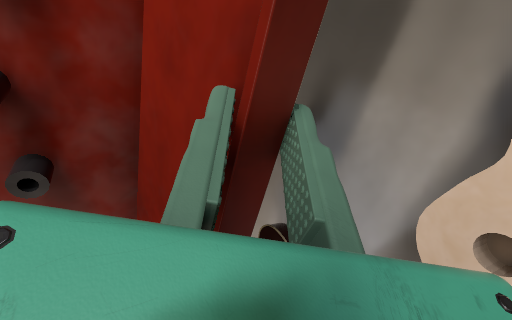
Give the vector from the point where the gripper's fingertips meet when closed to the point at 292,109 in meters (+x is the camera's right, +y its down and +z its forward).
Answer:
(0.015, 0.010, -0.026)

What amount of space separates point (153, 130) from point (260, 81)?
0.158 metres

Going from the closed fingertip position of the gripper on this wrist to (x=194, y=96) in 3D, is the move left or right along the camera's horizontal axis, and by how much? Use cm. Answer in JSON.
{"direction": "left", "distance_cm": 4.1}

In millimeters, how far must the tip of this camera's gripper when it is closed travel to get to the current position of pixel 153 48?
112

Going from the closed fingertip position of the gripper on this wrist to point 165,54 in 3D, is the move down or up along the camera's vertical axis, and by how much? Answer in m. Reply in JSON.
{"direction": "up", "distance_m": 0.044}

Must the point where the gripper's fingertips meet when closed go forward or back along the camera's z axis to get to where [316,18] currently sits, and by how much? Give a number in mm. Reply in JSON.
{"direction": "back", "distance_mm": 45}

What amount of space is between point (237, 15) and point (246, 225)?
4.28 inches

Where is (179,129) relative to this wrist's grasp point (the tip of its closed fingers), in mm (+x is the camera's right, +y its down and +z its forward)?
(-57, 10, 46)

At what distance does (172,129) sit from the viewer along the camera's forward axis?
7.77 inches

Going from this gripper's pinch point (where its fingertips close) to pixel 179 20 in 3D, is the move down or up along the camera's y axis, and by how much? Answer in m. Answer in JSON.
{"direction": "up", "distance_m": 0.057}

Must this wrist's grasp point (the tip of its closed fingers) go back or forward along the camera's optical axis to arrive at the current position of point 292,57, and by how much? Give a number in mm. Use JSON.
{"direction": "back", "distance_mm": 43}

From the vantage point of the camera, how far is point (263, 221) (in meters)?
0.886

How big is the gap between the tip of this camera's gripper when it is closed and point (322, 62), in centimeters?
54.7

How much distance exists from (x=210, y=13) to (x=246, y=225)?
11.8 centimetres

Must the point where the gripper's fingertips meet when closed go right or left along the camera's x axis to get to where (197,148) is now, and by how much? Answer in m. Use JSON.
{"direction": "left", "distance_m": 0.021}

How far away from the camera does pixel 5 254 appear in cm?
3.8

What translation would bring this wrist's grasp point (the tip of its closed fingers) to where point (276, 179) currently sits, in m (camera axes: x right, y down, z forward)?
(0.063, 0.094, 0.668)

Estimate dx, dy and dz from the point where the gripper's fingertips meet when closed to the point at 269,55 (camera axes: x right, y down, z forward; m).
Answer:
(0.003, -0.005, -0.051)

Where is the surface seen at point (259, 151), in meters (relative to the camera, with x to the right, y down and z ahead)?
(0.002, -0.004, 0.117)

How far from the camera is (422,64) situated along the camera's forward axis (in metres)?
0.427
